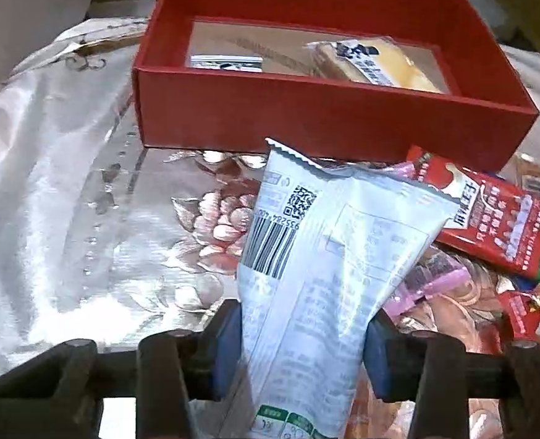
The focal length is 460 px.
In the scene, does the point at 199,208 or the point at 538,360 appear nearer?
the point at 538,360

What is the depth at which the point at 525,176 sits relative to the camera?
327 mm

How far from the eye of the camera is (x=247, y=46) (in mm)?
398

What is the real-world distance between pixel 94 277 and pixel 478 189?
0.256 metres

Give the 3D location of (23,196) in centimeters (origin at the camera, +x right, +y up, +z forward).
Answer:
(-16.7, 1.4, 28.0)

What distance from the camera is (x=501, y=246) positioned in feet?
0.919

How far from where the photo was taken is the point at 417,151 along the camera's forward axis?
31.4 centimetres

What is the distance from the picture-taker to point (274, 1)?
408 millimetres

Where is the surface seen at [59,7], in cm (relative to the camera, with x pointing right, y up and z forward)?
(-30.3, 29.6, 55.4)

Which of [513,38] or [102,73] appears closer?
[102,73]

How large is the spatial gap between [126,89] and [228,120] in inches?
4.24

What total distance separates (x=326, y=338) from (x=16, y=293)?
7.83 inches

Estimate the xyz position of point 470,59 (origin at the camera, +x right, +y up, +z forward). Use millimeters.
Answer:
(186, 149, 383)

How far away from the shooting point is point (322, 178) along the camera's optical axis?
15.2 centimetres

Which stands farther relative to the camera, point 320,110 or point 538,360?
point 320,110

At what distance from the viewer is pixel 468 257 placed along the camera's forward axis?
0.296 metres

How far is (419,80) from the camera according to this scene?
1.202 ft

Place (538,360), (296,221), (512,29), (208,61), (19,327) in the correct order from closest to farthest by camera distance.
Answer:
(538,360)
(296,221)
(19,327)
(208,61)
(512,29)

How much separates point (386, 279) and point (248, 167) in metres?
0.195

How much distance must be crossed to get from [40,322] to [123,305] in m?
0.052

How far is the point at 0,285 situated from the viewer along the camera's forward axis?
245mm

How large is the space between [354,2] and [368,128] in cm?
18.3

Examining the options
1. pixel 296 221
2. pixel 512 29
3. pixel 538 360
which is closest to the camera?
pixel 538 360
